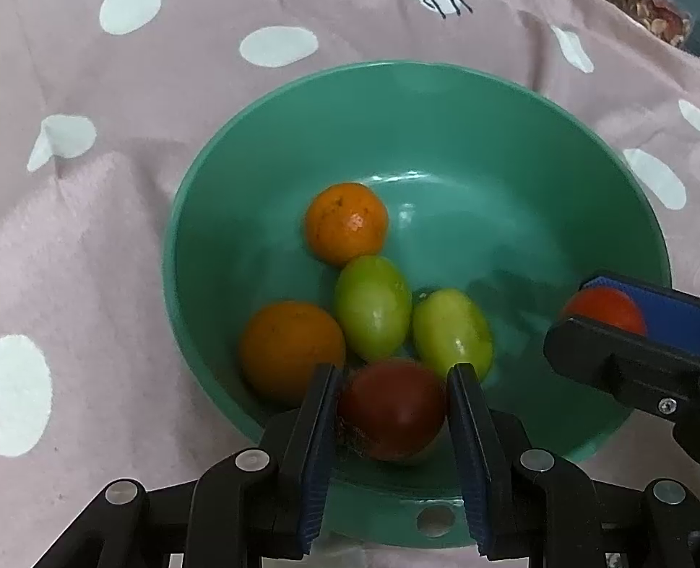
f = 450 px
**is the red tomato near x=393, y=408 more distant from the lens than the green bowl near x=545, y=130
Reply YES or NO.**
NO.

